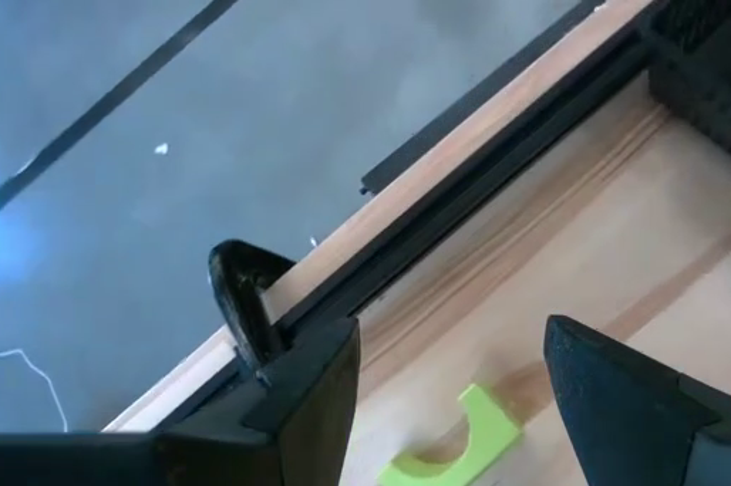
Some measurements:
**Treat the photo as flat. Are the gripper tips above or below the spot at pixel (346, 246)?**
below

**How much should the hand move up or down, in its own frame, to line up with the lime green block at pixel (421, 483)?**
down by 3.9 inches

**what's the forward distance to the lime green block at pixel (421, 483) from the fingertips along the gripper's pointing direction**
2.1 inches

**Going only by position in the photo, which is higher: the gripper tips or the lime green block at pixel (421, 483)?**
the gripper tips

